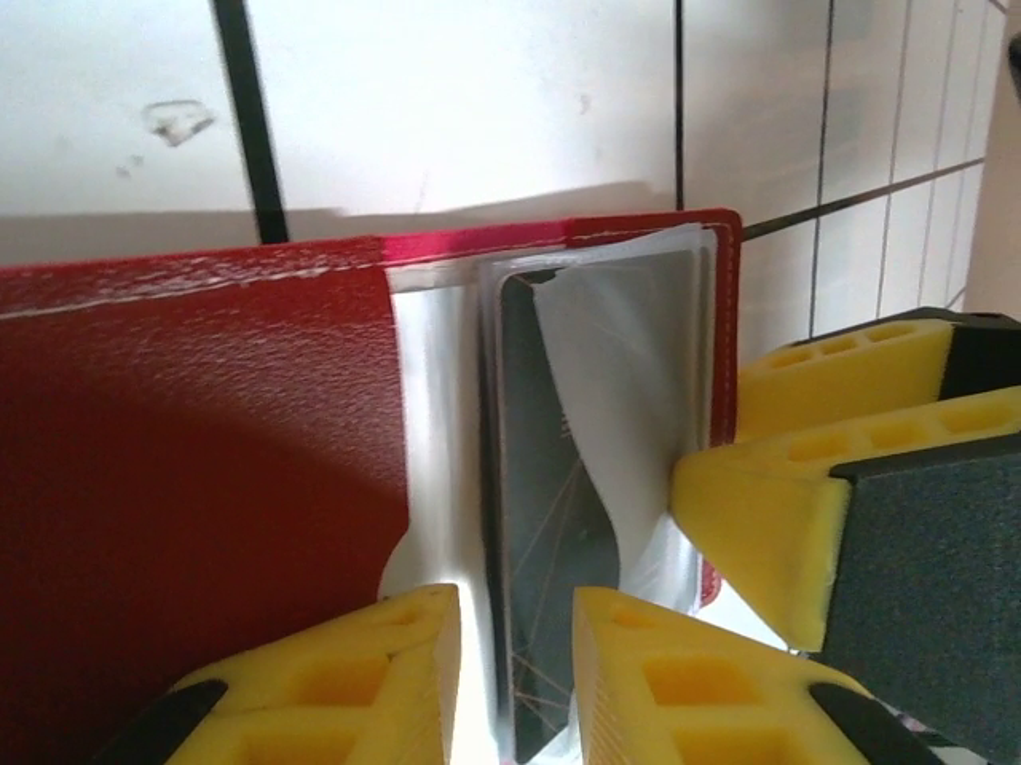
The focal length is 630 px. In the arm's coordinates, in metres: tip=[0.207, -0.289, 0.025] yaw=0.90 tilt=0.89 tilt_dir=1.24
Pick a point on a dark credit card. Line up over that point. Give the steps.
Dark credit card: at (535, 510)
Spot straight below the gripper: (484, 600)
Error right in the picture ≈ 0.009 m
Error up in the picture ≈ 0.013 m
Picture right, in the arm's axes = (cos(yaw), sin(yaw)) = (cos(0.90), sin(0.90)) = (0.622, 0.783)
Picture up, in the arm's axes = (-sin(yaw), cos(yaw)) = (-0.783, 0.622)
Move = error right × picture right + error up × picture up = 0.009 × (0.622, 0.783) + 0.013 × (-0.783, 0.622) = (-0.005, 0.015) m
Goal = tip + move = (0.207, -0.289) + (-0.005, 0.015) = (0.202, -0.274) m
Distance to move = √((-0.005)² + 0.015²) = 0.016 m
Lined up before moving (within 0.02 m)? 0.016 < 0.02, so yes
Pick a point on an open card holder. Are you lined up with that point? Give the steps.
Open card holder: at (192, 478)
Spot straight below the gripper: (484, 600)
Error right in the picture ≈ -0.039 m
Error up in the picture ≈ 0.029 m
Picture right, in the arm's axes = (cos(yaw), sin(yaw)) = (cos(0.90), sin(0.90)) = (0.622, 0.783)
Picture up, in the arm's axes = (-sin(yaw), cos(yaw)) = (-0.783, 0.622)
Move = error right × picture right + error up × picture up = -0.039 × (0.622, 0.783) + 0.029 × (-0.783, 0.622) = (-0.047, -0.012) m
Goal = tip + move = (0.207, -0.289) + (-0.047, -0.012) = (0.160, -0.301) m
Distance to move = √((-0.047)² + (-0.012)²) = 0.049 m
Lined up (within 0.02 m)? 0.049 ≥ 0.02, so no
